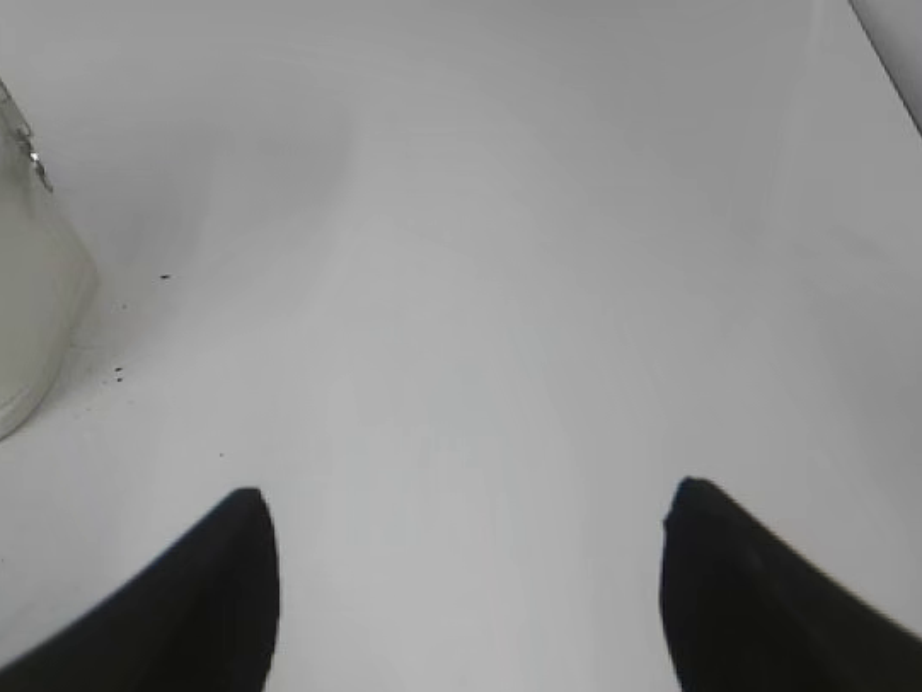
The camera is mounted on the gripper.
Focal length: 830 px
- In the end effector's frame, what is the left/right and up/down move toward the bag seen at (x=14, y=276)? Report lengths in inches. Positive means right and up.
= -7.8, -1.6
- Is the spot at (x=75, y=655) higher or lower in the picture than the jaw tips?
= lower
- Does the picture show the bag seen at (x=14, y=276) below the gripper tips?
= no
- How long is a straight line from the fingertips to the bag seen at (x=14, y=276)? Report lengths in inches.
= 13.1
